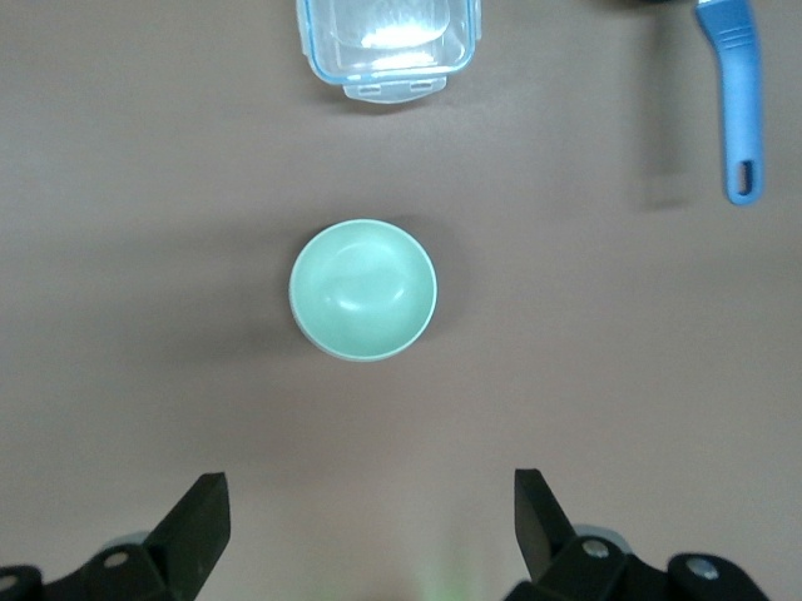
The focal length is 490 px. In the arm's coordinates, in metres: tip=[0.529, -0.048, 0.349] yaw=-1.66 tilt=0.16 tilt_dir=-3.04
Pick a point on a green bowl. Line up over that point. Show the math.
Green bowl: pixel (364, 281)
Spot straight below the gripper: (379, 272)
Gap right in the picture: about -0.014 m
Gap up in the picture: about -0.008 m
Picture right, in the arm's axes = (cos(yaw), sin(yaw)) = (cos(-1.66), sin(-1.66)) = (-0.089, -0.996)
Picture up, in the arm's axes = (-sin(yaw), cos(yaw)) = (0.996, -0.089)
Move = gap right * picture right + gap up * picture up = -0.014 * (-0.089, -0.996) + (-0.008) * (0.996, -0.089) = (-0.007, 0.015) m
Target = tip + move = (0.529, -0.048) + (-0.007, 0.015) = (0.522, -0.033) m
Distance to move = sqrt((-0.007)^2 + 0.015^2) = 0.017 m
Lined up before moving (within 0.02 m)? 0.017 < 0.02, so yes
